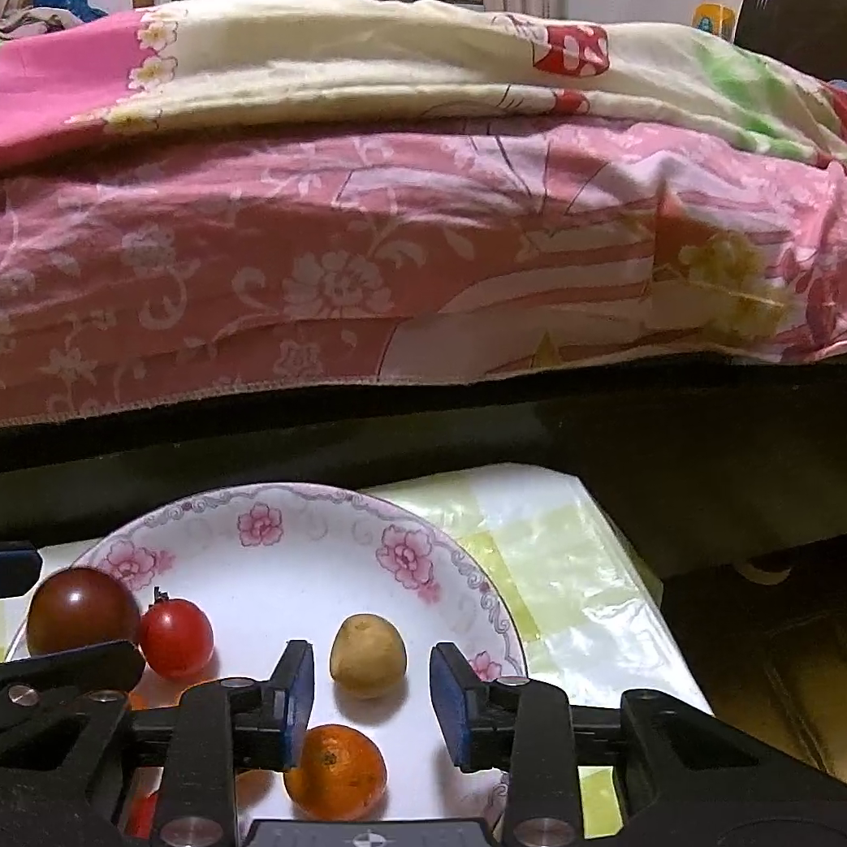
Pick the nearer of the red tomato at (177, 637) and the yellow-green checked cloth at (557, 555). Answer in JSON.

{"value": "red tomato"}

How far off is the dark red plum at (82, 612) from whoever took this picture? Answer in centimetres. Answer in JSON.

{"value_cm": 18.1}

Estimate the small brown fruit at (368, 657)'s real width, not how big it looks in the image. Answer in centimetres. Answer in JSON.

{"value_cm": 2.5}

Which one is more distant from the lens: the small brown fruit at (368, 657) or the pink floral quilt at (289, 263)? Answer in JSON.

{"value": "pink floral quilt"}

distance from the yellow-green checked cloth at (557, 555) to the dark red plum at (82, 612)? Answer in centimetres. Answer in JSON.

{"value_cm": 18.2}

